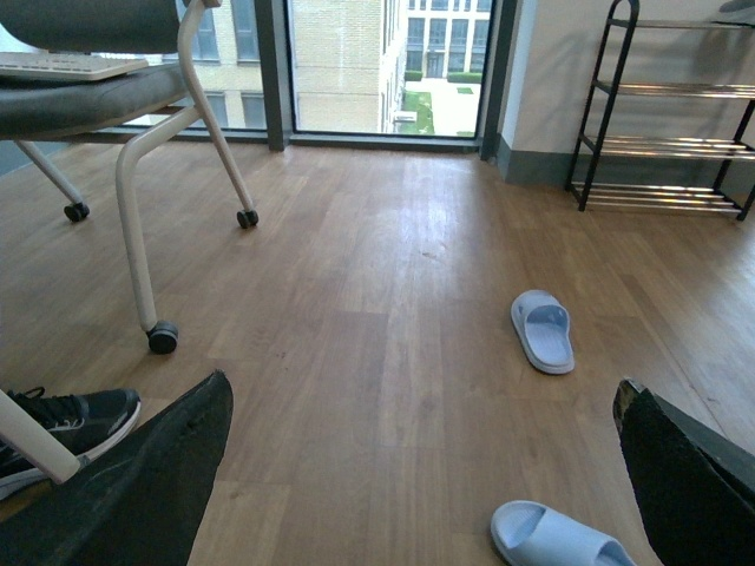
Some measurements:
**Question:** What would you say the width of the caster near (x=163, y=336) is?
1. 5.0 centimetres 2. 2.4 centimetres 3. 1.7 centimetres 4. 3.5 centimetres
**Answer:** 1. 5.0 centimetres

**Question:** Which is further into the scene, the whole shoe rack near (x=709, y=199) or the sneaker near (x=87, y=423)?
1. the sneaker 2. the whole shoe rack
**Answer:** 2. the whole shoe rack

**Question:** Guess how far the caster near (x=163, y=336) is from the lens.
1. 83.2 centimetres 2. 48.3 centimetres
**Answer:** 1. 83.2 centimetres

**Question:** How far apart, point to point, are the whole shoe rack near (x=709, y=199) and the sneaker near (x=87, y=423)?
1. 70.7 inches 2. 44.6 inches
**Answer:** 1. 70.7 inches

